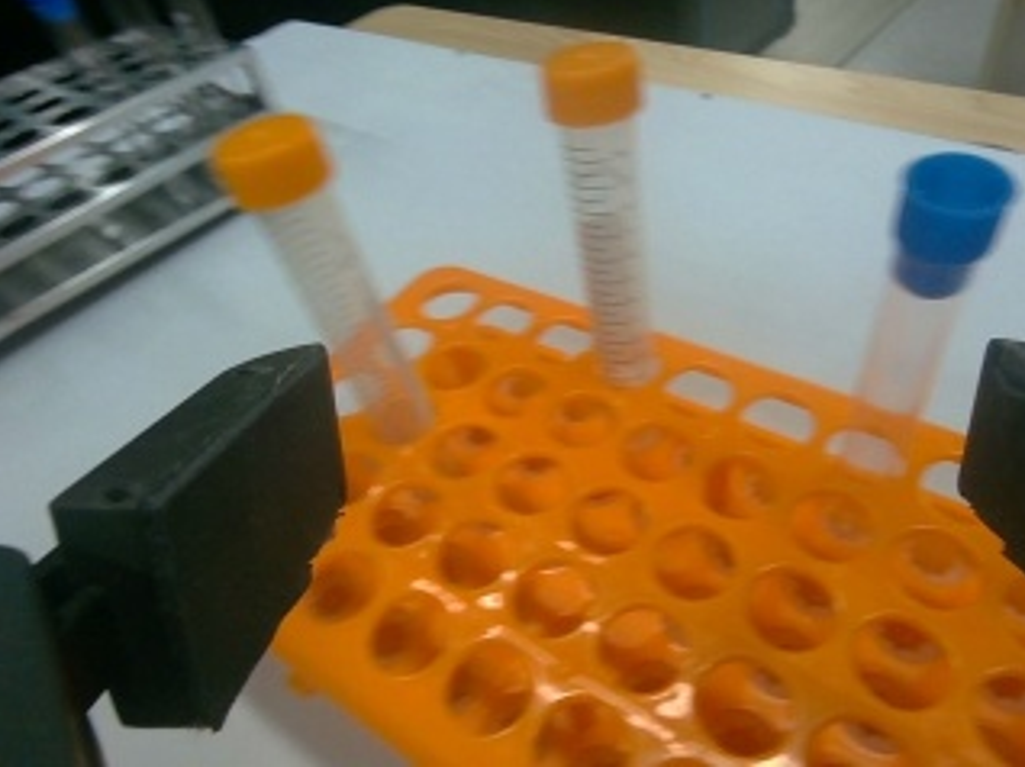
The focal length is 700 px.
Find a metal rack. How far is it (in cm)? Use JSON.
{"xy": [69, 188], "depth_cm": 32.5}
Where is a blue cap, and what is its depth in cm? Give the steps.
Position in the image: (962, 188)
Edges: (911, 288), (972, 157)
Size in the image = sqrt((972 - 911)^2 + (288 - 157)^2) = 145 px
Physical size: about 2.2 cm
Distance from the camera = focal length * physical size / size in the image = 700 * 2.2 / 145 = 10.6 cm
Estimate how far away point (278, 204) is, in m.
0.139
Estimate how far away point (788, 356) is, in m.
0.258
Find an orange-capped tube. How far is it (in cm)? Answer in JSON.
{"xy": [591, 72], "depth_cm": 13.9}
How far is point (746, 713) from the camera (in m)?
0.132
